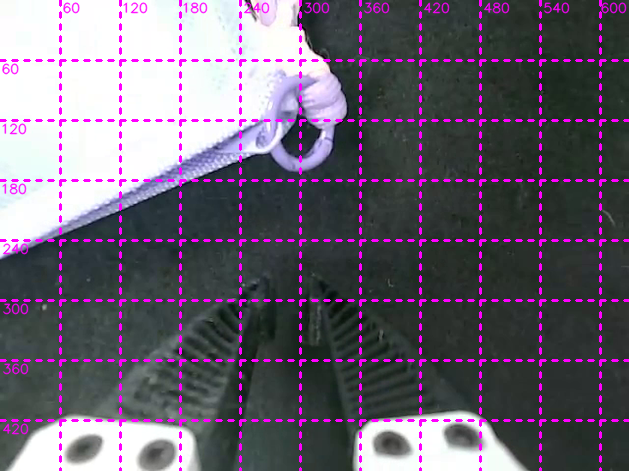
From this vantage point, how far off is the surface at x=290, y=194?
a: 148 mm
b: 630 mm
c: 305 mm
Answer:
a
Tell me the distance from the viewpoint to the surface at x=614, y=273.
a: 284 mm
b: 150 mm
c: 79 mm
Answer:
b
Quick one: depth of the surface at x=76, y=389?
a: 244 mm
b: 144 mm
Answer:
b
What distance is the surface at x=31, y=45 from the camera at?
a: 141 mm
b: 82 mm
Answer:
a
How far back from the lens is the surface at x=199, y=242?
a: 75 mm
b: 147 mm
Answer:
b
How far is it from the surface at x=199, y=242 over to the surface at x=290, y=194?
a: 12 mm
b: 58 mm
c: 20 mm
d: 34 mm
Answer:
d
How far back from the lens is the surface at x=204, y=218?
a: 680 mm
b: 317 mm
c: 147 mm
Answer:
c
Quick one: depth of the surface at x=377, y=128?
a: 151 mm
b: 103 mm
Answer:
a
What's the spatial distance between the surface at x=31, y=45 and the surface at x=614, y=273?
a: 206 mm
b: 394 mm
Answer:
a
